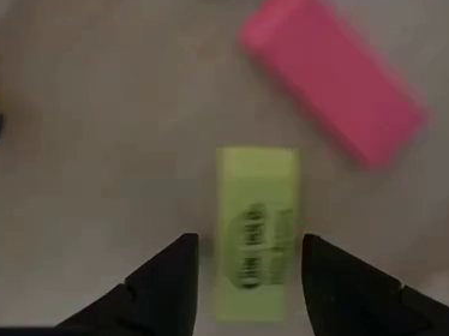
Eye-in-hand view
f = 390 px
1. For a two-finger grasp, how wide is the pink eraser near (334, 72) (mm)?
22 millimeters
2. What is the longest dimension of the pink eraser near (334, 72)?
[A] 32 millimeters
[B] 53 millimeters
[B]
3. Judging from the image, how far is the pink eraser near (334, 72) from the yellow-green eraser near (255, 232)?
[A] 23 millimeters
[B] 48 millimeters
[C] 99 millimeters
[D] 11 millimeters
[B]
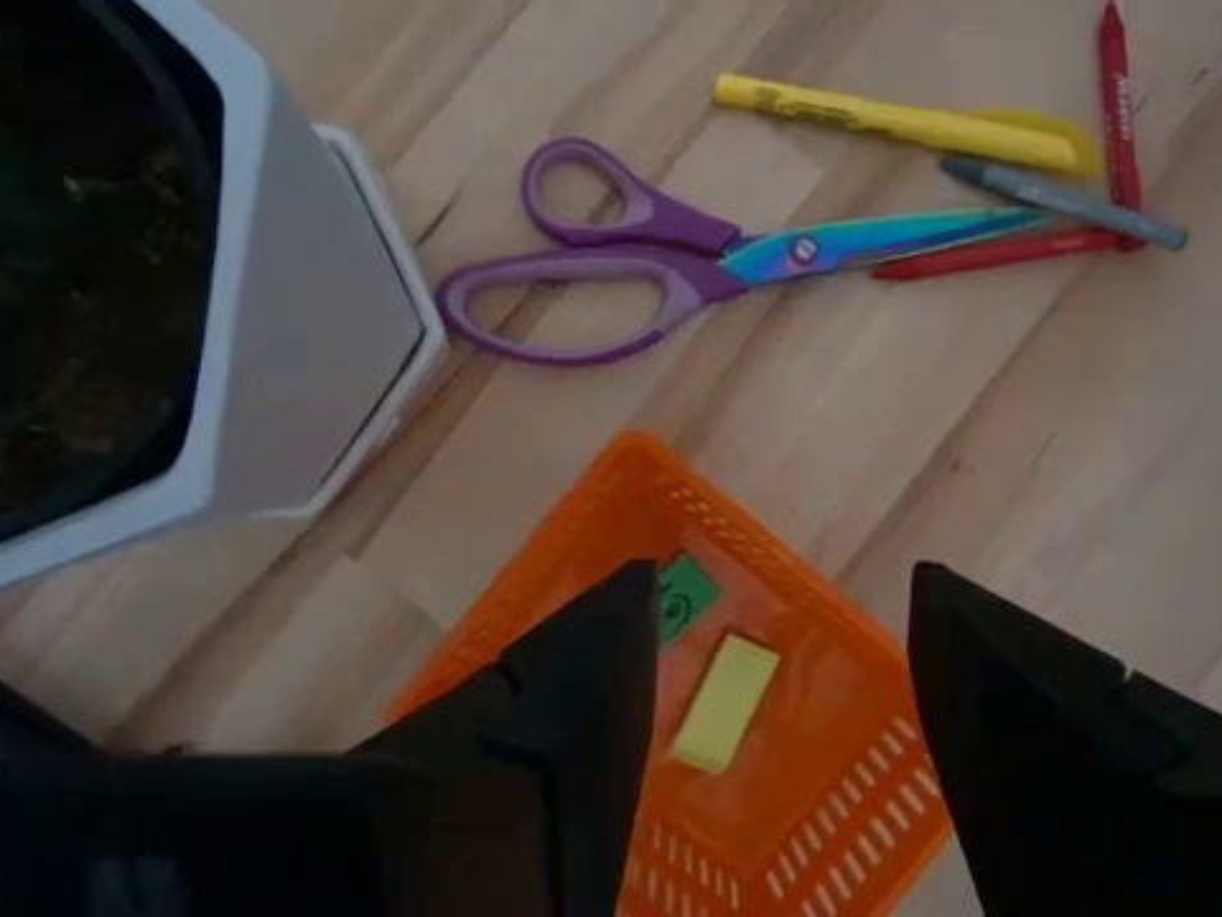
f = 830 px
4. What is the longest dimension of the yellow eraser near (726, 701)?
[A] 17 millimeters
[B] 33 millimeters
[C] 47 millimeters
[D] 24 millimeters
[C]
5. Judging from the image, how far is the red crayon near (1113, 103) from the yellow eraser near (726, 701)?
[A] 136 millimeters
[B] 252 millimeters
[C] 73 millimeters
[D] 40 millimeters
[B]
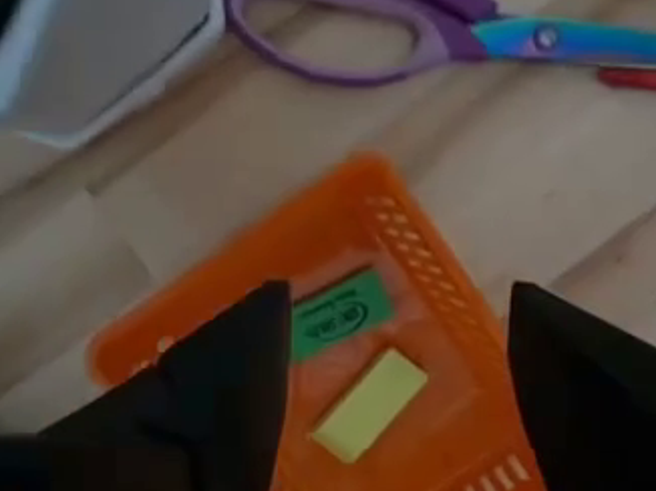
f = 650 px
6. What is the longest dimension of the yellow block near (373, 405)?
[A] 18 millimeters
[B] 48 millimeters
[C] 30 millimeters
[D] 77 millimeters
[B]
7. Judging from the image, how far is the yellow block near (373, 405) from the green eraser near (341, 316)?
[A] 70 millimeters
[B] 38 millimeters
[B]
